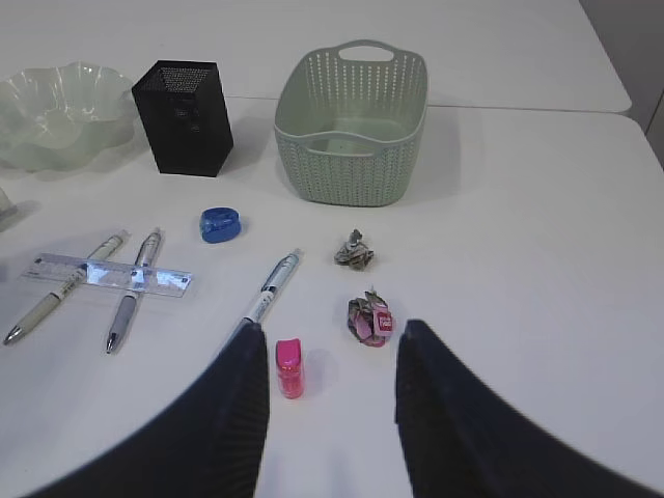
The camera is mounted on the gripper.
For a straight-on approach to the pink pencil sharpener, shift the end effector 26 millimeters to the left and 165 millimeters down.
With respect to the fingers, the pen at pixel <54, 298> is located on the left.
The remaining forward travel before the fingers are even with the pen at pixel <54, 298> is 303 millimeters.
